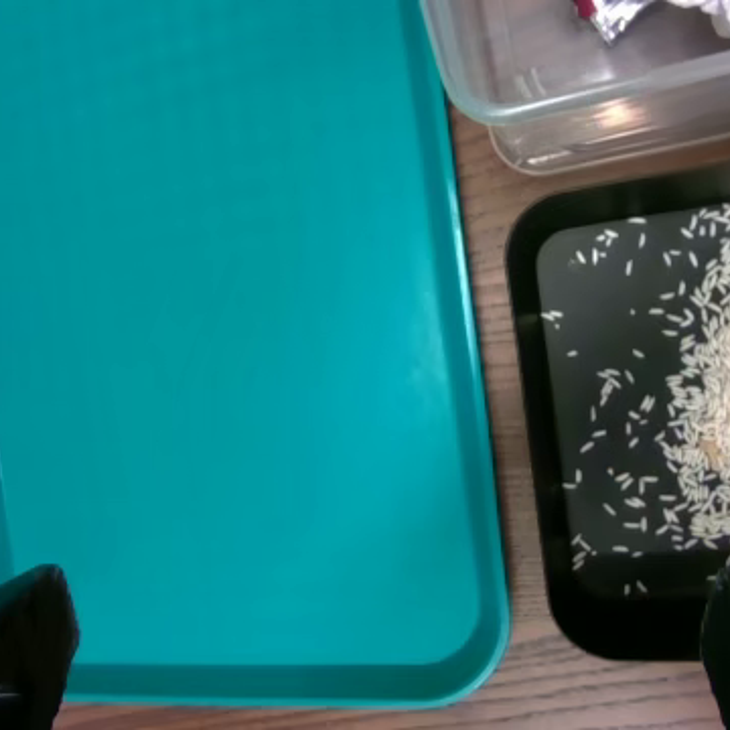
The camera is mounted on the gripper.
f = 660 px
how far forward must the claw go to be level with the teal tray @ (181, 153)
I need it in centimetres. The teal tray @ (181, 153) is 28.2 cm ahead.
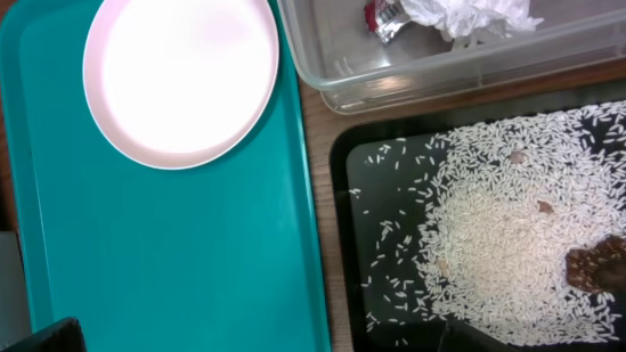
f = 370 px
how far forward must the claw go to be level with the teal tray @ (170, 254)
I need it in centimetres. The teal tray @ (170, 254) is 22.6 cm ahead.
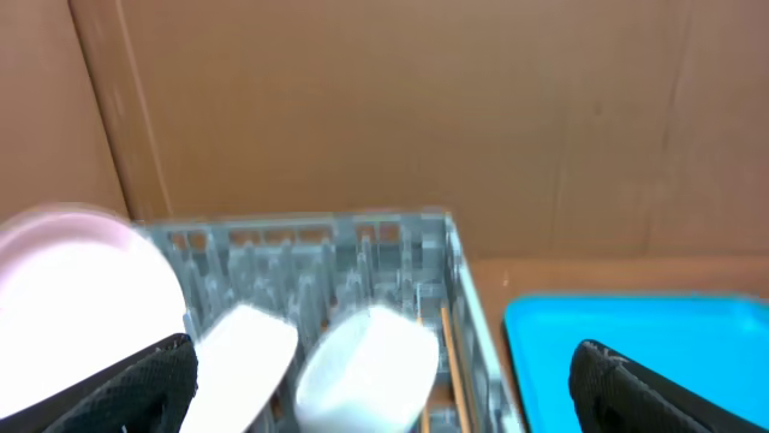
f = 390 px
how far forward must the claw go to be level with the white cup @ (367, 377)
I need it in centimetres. The white cup @ (367, 377) is 10.4 cm ahead.
